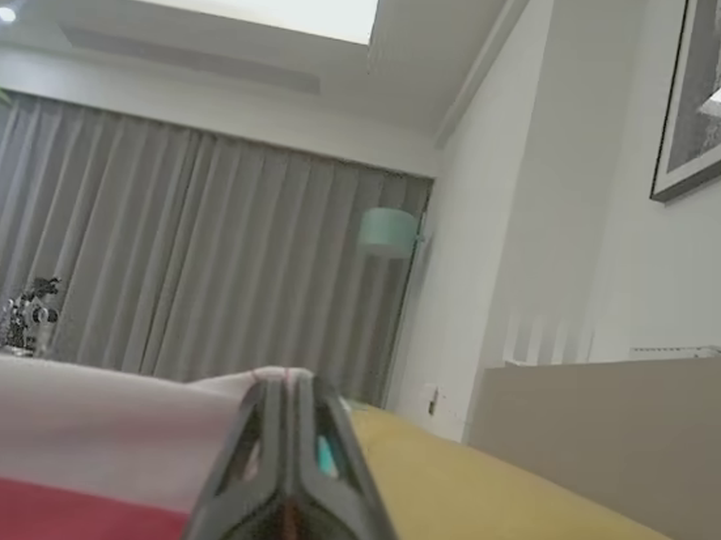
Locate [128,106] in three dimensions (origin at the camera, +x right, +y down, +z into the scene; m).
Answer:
(-1.413, -0.997, 3.935)

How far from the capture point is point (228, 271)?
3.89 meters

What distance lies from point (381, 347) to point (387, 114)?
1372 millimetres

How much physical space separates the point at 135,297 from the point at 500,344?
2.60 meters

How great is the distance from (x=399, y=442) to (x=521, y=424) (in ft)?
0.95

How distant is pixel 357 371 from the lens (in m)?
3.85

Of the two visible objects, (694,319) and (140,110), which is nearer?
(694,319)

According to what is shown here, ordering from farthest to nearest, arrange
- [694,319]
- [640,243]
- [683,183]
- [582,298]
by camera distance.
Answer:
[582,298], [640,243], [683,183], [694,319]

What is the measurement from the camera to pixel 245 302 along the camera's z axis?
386.9cm

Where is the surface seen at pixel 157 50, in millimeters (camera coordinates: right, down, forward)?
(-1190, -1283, 3828)

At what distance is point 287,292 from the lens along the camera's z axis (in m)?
3.90

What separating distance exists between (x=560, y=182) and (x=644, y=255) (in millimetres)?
414

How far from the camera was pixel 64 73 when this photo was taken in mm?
3930

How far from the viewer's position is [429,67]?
3.35 meters

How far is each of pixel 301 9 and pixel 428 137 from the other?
1184 millimetres

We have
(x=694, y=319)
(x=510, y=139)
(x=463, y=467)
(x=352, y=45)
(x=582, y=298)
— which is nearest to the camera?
(x=463, y=467)

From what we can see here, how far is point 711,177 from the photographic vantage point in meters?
1.47

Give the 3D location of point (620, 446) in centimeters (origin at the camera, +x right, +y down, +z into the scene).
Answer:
(39.7, 27.2, 101.1)

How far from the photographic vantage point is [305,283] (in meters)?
3.92

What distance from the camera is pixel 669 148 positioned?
5.432 ft

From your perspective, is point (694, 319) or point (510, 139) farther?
point (510, 139)

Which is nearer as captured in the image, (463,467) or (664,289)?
(463,467)

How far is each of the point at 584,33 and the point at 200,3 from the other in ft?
6.29
